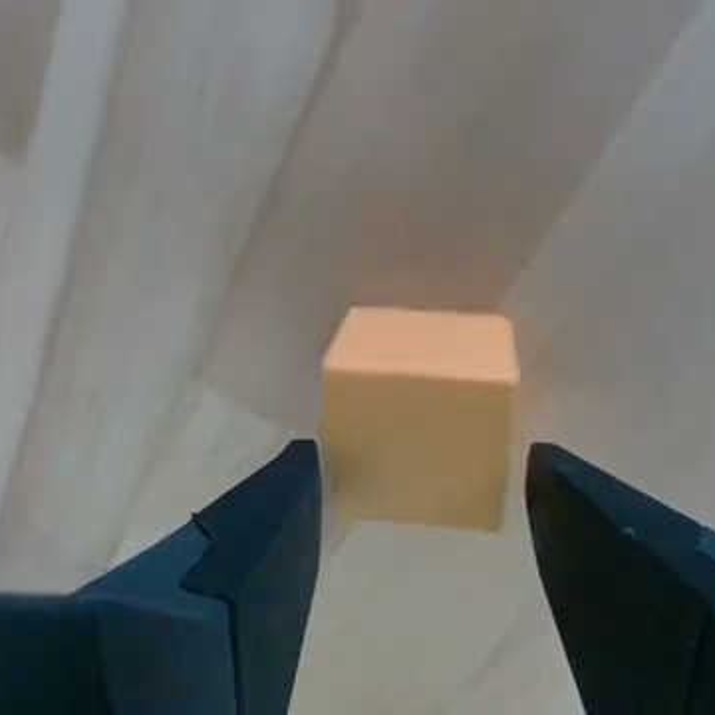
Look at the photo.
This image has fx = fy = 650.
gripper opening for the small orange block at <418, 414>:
29 mm
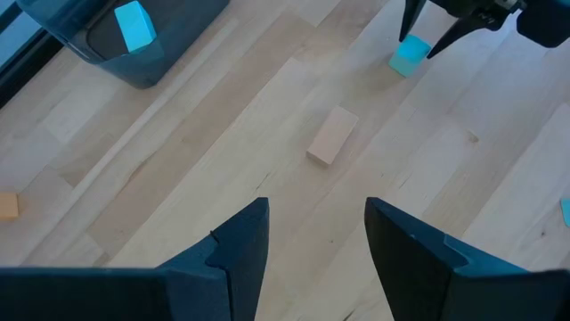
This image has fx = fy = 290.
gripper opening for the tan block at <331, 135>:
31 mm
